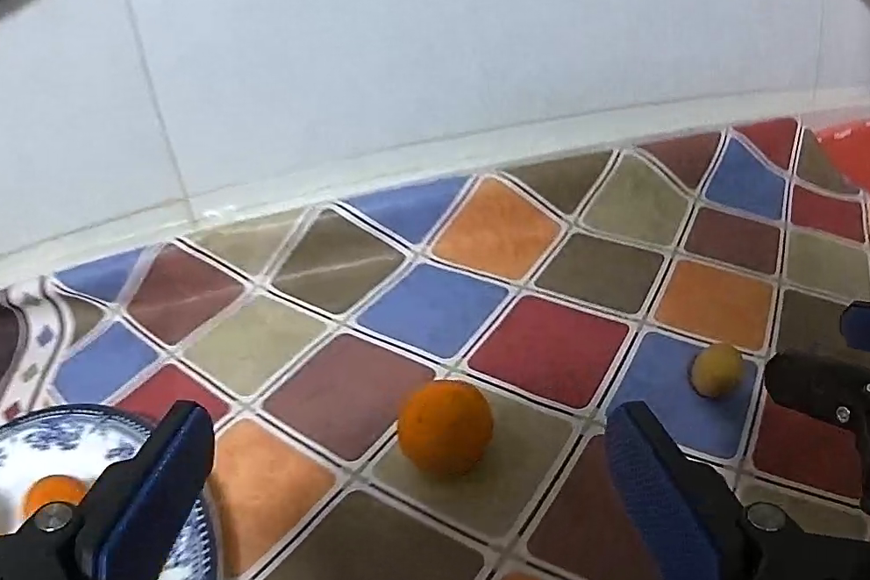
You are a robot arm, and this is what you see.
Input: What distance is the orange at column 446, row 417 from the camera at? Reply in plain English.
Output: Depth: 8.2 inches.
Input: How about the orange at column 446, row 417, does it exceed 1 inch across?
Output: yep
